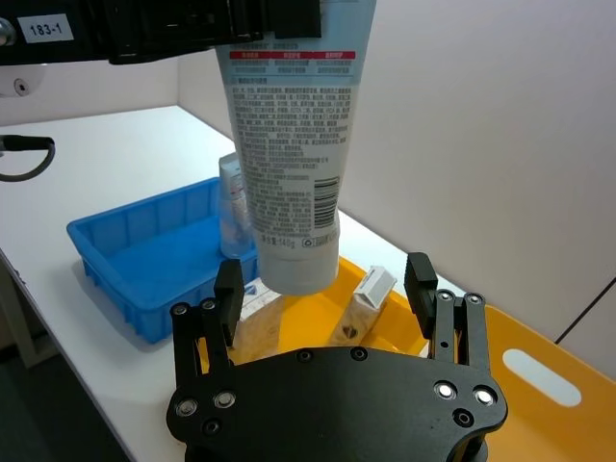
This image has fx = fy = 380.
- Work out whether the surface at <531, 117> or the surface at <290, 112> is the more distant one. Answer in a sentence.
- Measured from the camera, the farther of the surface at <531, 117> and the surface at <290, 112> is the surface at <531, 117>.
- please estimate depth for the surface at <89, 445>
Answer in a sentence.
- From the viewpoint of this photo, the surface at <89, 445> is 89.2cm away.
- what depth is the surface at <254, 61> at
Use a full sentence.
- The camera's distance to the surface at <254, 61> comes out to 15.4cm.
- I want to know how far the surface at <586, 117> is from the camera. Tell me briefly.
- The surface at <586, 117> lies at roughly 43.1cm from the camera.
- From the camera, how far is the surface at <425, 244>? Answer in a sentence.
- From the look of it, the surface at <425, 244> is 63.5cm from the camera.
